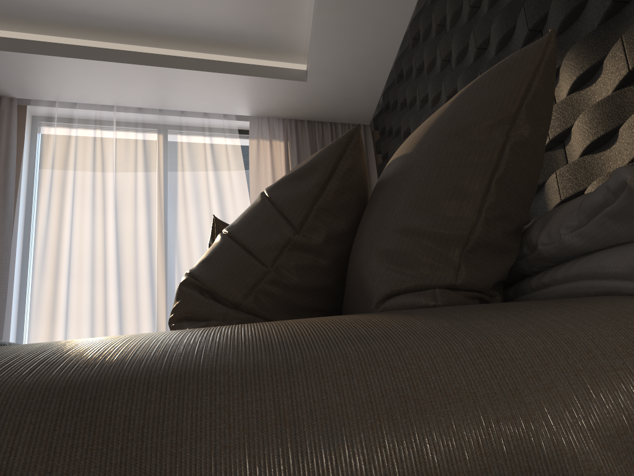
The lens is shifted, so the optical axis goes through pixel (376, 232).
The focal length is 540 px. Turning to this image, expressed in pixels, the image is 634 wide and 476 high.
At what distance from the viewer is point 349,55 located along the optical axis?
11.3 feet

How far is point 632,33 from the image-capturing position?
4.32 feet

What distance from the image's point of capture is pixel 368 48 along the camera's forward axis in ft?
11.1

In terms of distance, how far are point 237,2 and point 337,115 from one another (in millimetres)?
1254

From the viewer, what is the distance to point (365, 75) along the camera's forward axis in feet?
12.1

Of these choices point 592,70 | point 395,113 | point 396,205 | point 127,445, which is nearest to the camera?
point 127,445

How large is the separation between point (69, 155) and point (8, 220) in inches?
22.2

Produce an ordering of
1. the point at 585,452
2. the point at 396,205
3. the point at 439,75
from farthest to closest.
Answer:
the point at 439,75 > the point at 396,205 > the point at 585,452

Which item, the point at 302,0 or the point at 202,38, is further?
the point at 202,38

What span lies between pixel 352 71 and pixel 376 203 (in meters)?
2.81

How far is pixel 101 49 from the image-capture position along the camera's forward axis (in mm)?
3265

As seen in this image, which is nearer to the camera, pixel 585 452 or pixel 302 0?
pixel 585 452

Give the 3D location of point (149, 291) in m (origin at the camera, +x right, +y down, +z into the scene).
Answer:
(-1.49, 0.39, 3.57)

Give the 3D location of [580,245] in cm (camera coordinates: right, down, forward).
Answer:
(30, 2, 79)

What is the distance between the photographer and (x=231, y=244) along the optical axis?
1097 millimetres

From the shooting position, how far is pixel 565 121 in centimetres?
164

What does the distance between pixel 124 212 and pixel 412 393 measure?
141 inches

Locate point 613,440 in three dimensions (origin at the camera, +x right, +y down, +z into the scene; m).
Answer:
(0.18, 0.16, 0.41)

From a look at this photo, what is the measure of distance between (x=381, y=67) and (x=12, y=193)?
8.05 feet

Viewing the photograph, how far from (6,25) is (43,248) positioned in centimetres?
132

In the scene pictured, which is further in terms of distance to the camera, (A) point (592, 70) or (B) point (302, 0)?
(B) point (302, 0)

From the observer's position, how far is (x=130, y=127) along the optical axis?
148 inches

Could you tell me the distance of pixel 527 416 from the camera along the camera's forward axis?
41 centimetres
